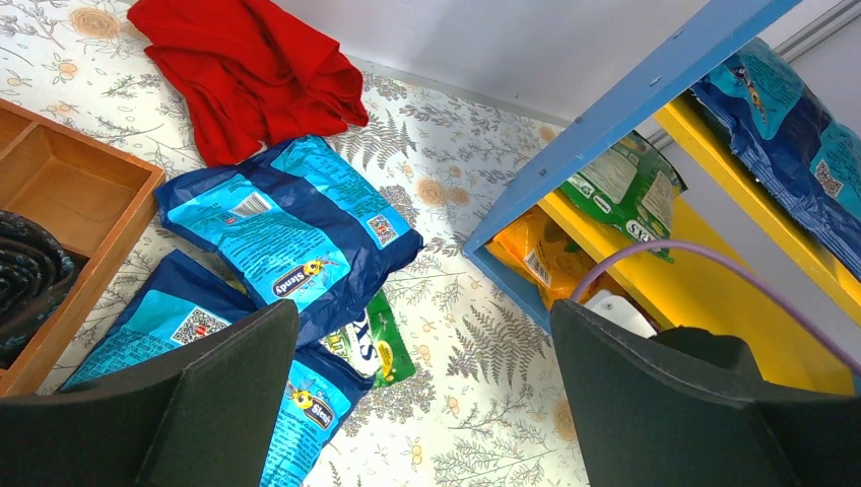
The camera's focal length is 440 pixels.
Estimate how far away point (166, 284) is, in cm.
33.3
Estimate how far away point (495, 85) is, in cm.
69.6
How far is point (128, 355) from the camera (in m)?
0.297
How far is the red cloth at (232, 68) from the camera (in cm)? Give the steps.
Physical size ≈ 16.0 cm
Endpoints: (174, 86), (331, 39)
Size in the image = √((331 - 174)² + (86 - 39)²) = 164 px
Distance from the camera = focal length · physical size / size in the image = 440 · 16.0 / 164 = 42.9 cm
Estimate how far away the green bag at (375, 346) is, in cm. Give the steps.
Physical size ≈ 6.9 cm
Endpoints: (355, 322), (403, 379)
Size in the image = √((403 - 355)² + (379 - 322)²) = 75 px
Distance from the camera = focal length · physical size / size in the image = 440 · 6.9 / 75 = 40.5 cm
